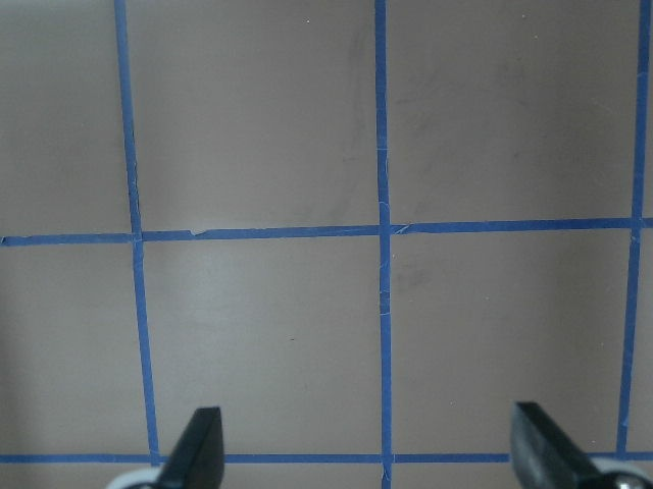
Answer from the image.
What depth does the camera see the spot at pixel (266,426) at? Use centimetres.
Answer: 49.1
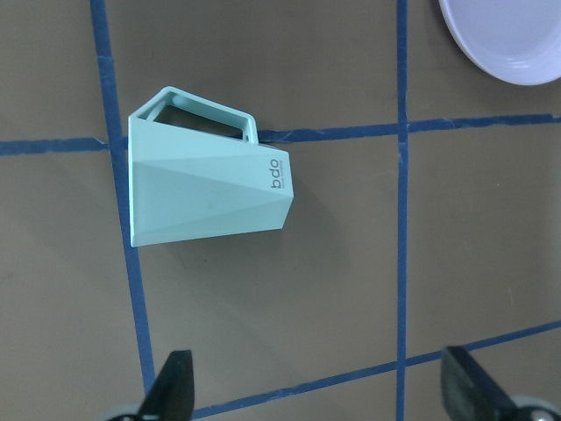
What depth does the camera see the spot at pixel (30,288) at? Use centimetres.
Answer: 30.0
